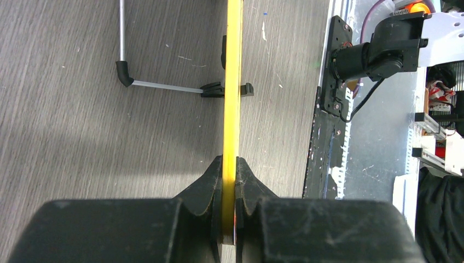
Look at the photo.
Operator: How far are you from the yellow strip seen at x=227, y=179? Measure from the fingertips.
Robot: About 47 millimetres.
